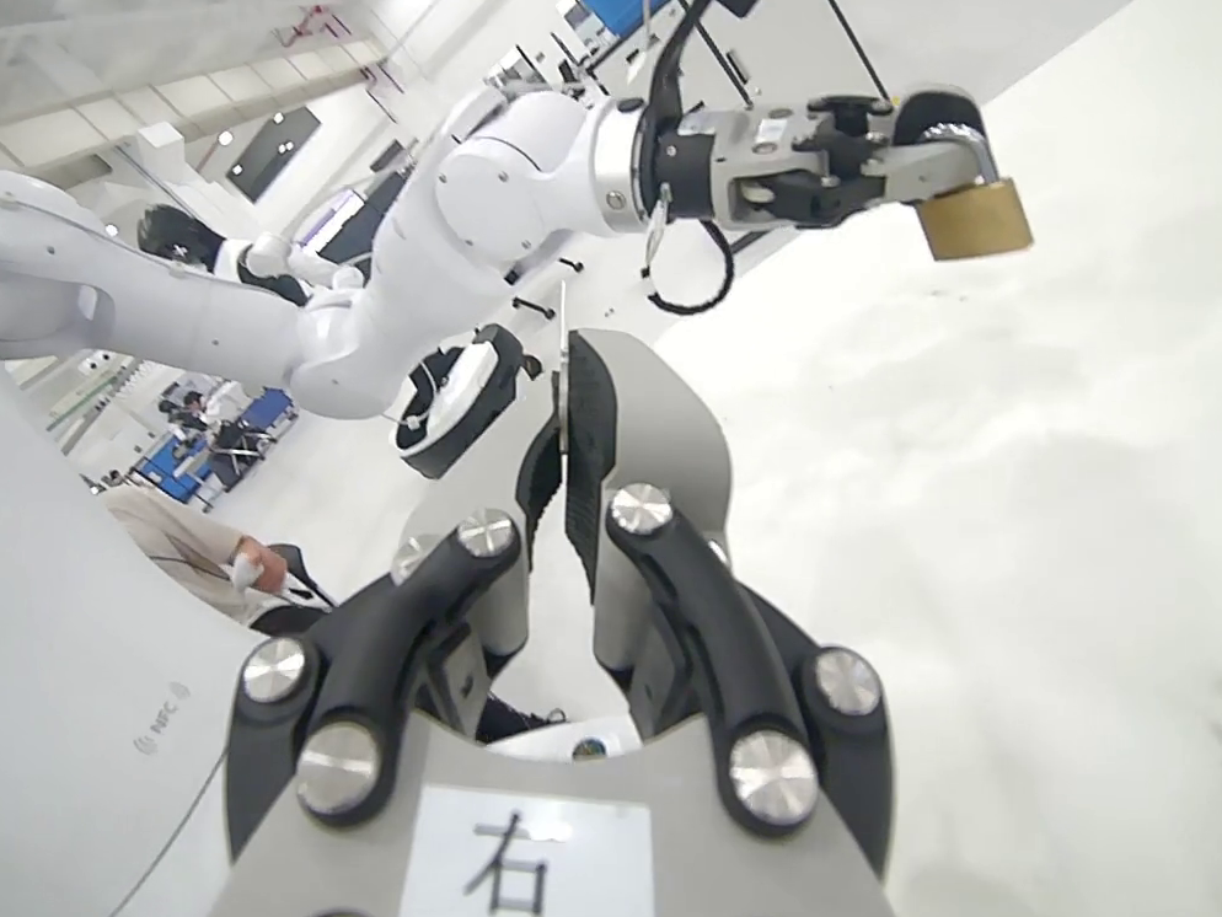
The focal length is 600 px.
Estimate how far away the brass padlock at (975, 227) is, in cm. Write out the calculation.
Physical size ≈ 3.2 cm
Opposite edges: (963, 190), (985, 258)
Size in pixels = √((985 − 963)² + (258 − 190)²) = 71 px
Distance = focal length × physical size / size in pixels = 600 × 3.2 / 71 = 27.0 cm
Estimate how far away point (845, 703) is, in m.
0.066
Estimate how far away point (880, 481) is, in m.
0.331
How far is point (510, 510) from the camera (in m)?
0.092
